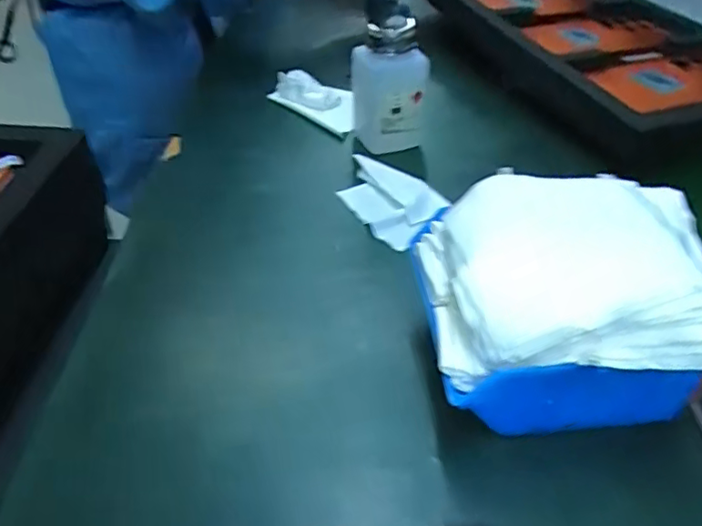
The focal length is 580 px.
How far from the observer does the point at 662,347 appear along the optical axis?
24.4cm

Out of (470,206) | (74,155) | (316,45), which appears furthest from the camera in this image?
(316,45)

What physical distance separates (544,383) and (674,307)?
6.2 centimetres

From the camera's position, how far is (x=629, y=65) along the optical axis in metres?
0.550

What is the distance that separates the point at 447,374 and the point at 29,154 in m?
0.309

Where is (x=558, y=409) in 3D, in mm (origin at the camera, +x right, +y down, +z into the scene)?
(101, 71, 281)

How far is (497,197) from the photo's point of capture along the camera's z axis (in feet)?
1.029

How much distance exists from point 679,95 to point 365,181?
0.295 metres

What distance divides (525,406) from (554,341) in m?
0.046

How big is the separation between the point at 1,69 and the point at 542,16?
0.827m

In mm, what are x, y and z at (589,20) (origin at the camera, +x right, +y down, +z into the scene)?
(270, -274, 652)

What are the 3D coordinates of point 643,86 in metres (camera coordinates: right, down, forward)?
(0.263, -0.158, 0.518)

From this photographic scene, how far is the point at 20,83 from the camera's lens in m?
0.971

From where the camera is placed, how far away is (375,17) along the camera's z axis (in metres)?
0.454

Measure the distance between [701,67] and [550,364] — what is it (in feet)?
1.438

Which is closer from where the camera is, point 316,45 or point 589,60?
point 589,60

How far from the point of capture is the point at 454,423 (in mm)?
313

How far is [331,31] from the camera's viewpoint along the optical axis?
0.684 metres

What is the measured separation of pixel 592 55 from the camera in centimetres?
55.6

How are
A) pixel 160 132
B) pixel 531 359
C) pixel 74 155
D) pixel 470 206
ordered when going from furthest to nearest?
1. pixel 160 132
2. pixel 74 155
3. pixel 470 206
4. pixel 531 359

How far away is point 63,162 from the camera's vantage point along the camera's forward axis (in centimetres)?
39.0

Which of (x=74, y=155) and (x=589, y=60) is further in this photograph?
(x=589, y=60)

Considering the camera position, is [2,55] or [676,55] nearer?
[676,55]
